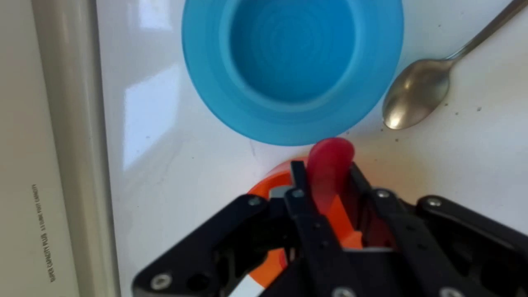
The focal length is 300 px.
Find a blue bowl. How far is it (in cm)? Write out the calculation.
Position in the image: (292, 59)
Edges: (189, 72), (393, 72)
Size in pixels = 393 - 189 = 204 px
Actual size: about 13.3 cm
Depth = focal length * actual size / size in pixels = 300 * 13.3 / 204 = 19.6 cm
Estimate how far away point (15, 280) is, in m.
0.24
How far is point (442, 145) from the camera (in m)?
0.22
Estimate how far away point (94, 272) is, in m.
0.31
